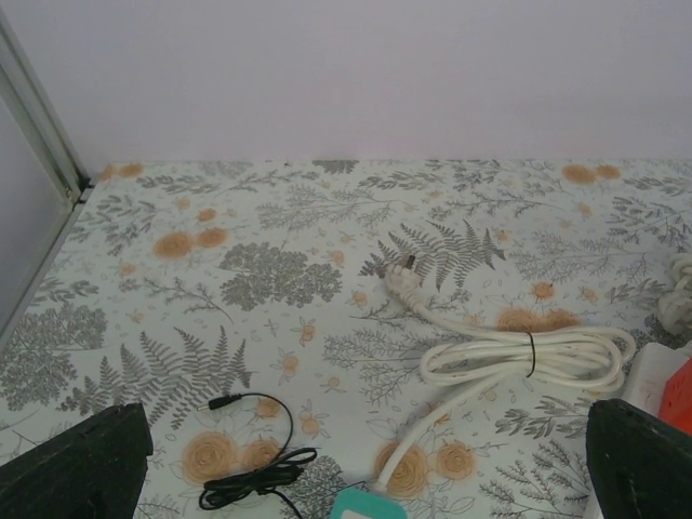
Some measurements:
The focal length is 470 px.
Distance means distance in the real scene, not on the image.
What is the distance between the spot at [569, 168] and the spot at [241, 185], measured point to point? -> 41.5 centimetres.
The spot at [562, 308] and the spot at [569, 168]: which one is nearer to the camera? -> The spot at [562, 308].
How far from the spot at [60, 69] is the spot at [284, 363]? -> 41.5 centimetres.
How far are the spot at [620, 257] and the spot at [562, 308] from each other? -> 10.5 centimetres.
Please report the distance between the lens and the spot at [60, 69]. -> 51.9 centimetres.
How far into the scene is the spot at [144, 91], counting from the camera? -> 53.8 centimetres.
Find the depth of the spot at [284, 363]. -> 40.9 centimetres.
In this photo, does the spot at [620, 257] lie less than 70 centimetres from the point the shot was taken from? -> Yes.
